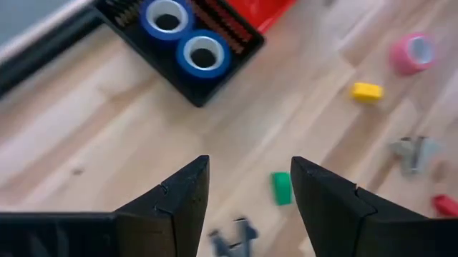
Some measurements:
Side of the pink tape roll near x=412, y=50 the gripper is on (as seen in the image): left
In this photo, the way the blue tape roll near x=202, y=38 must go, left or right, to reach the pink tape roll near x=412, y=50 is right.
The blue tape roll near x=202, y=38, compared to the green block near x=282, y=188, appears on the left side in the image.
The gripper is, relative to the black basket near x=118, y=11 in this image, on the right.
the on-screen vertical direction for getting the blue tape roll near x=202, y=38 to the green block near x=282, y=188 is down
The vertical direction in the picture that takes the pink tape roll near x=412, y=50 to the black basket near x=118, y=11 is up.
